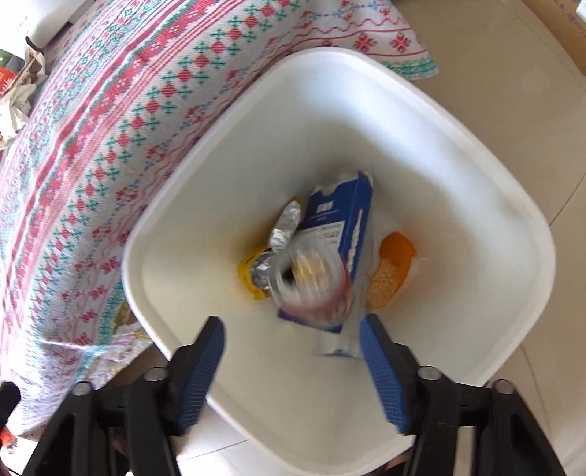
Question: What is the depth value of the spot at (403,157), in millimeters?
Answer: 186 millimeters.

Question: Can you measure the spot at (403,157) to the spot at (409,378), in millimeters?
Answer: 170 millimeters.

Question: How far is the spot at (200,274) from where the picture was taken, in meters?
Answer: 0.22 meters.

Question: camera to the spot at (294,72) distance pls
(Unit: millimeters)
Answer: 135 millimeters.

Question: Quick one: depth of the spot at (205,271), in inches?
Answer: 9 inches.

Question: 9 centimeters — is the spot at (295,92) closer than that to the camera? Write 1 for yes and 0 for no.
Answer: 0

